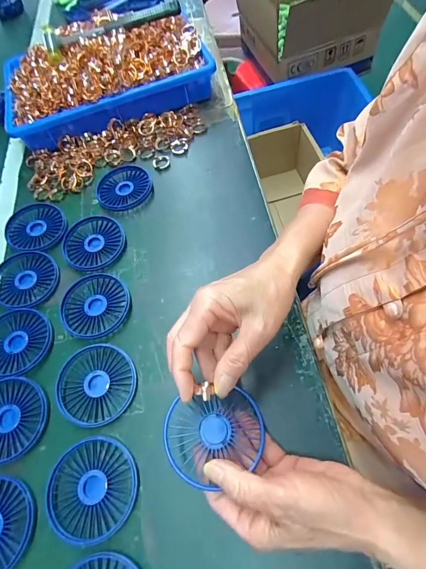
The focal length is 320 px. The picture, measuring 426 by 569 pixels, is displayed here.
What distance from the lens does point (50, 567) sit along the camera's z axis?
0.986 feet

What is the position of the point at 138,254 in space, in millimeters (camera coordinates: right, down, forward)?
(-105, -42, 455)

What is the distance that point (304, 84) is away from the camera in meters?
0.837

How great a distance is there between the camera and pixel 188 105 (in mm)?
583

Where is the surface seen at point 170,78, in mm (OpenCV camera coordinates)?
(-70, -342, 533)

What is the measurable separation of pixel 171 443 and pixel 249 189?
14.44 inches

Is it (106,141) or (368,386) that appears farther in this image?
(106,141)

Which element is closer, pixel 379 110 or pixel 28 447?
pixel 379 110

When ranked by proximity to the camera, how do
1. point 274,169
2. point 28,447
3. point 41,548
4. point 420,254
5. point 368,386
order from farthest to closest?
1. point 274,169
2. point 28,447
3. point 41,548
4. point 368,386
5. point 420,254

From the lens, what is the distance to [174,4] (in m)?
0.536

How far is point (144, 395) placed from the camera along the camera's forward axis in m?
0.367

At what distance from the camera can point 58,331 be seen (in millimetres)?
416

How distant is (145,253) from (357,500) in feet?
1.165

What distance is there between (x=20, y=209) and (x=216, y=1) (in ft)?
3.939

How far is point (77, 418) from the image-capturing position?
356mm

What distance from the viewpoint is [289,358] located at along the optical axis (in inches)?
14.59

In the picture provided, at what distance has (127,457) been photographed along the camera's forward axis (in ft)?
1.101

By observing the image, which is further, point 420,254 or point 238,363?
point 238,363

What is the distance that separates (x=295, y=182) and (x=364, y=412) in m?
0.855

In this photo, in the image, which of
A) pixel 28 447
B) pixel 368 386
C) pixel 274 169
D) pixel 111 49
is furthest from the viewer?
pixel 274 169

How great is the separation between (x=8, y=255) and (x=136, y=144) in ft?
0.881

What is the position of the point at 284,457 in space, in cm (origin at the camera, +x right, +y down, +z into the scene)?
(6.4, 15.5, 29.4)

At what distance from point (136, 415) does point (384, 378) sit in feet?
0.841
